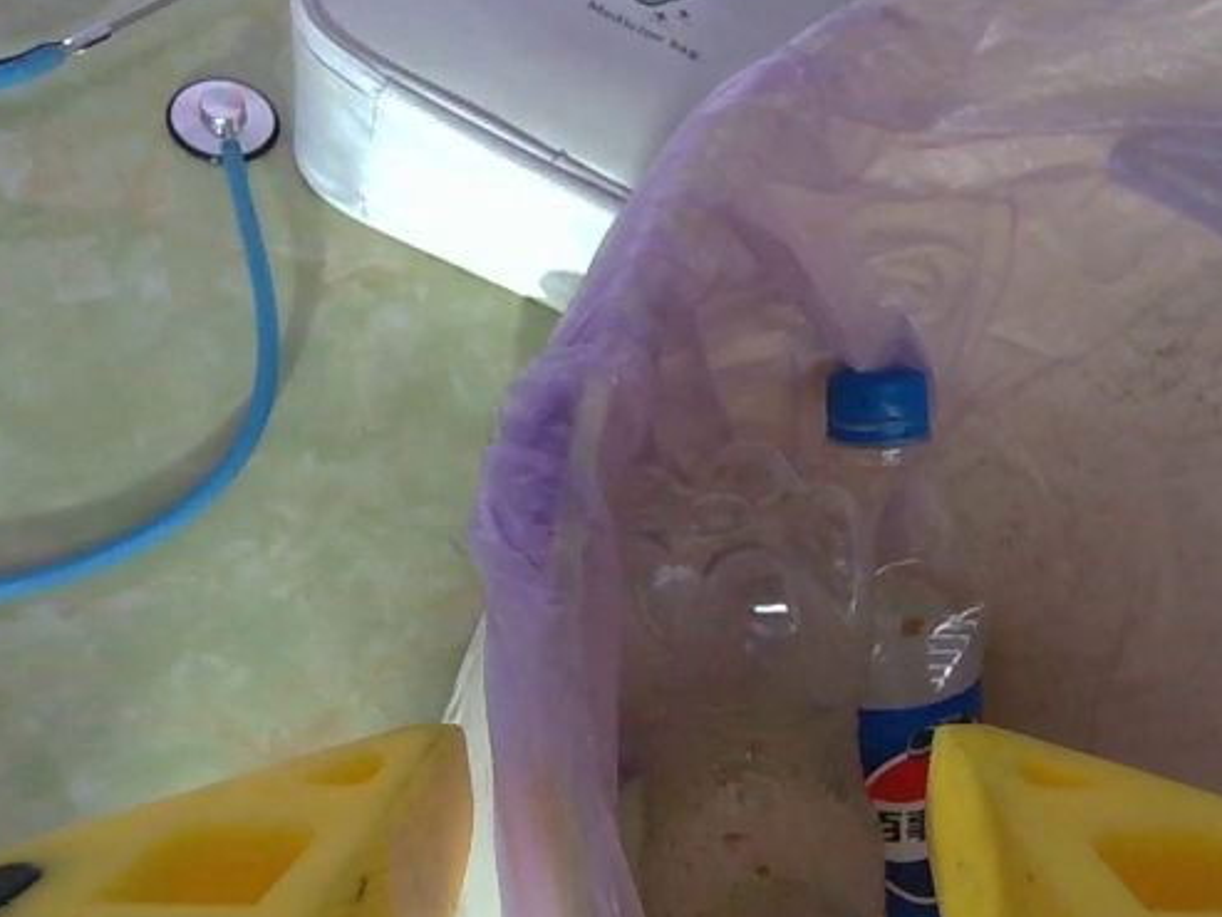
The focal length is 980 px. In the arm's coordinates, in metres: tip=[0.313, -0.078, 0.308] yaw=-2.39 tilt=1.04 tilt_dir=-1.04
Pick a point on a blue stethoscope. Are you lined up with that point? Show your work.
Blue stethoscope: pixel (221, 120)
Where the gripper would land, going straight down: (407, 859)
Error right in the image ≈ -0.126 m
Error up in the image ≈ 0.290 m
Image right, in the arm's axes = (cos(yaw), sin(yaw)) = (cos(-2.39), sin(-2.39)) = (-0.731, -0.683)
Image up, in the arm's axes = (-sin(yaw), cos(yaw)) = (0.683, -0.731)
Move = error right × image right + error up × image up = -0.126 × (-0.731, -0.683) + 0.290 × (0.683, -0.731) = (0.290, -0.126) m
Target = tip + move = (0.313, -0.078) + (0.290, -0.126) = (0.603, -0.204) m
Length of the move = √(0.290² + (-0.126)²) = 0.316 m
Lined up (within 0.02 m)? 0.316 ≥ 0.02, so no
